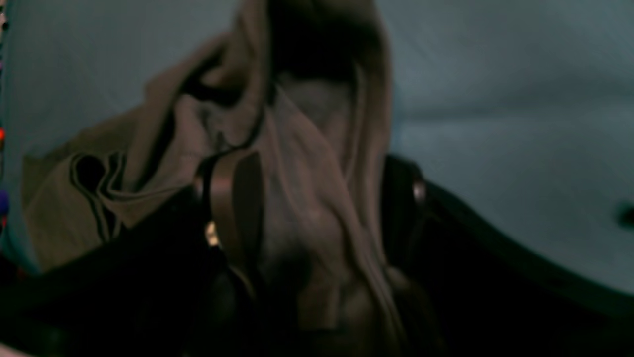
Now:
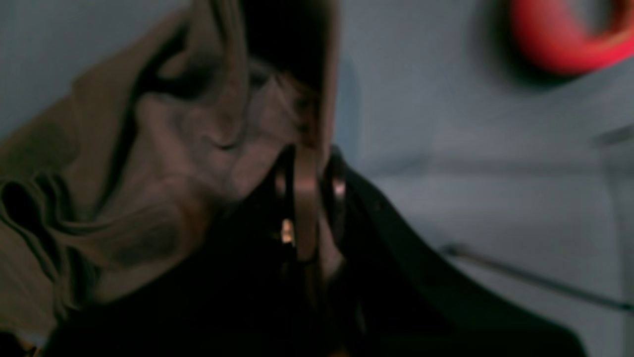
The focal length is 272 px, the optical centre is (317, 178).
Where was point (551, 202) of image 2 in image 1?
out of view
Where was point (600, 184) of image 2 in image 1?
out of view
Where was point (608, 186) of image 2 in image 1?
out of view
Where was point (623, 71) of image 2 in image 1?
out of view
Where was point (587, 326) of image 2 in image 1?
out of view
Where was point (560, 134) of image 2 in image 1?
out of view
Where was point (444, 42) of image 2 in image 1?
out of view
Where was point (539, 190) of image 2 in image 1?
out of view
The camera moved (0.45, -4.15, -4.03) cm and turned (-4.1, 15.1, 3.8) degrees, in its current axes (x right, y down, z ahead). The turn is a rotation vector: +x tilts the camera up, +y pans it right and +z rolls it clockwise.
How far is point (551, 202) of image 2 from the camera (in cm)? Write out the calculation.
Same point in image 1: out of view, so can't triangulate
Estimated depth ~ 11.6 cm
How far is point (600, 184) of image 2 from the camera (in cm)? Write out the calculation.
Same point in image 1: out of view, so can't triangulate
Estimated depth ~ 11.0 cm
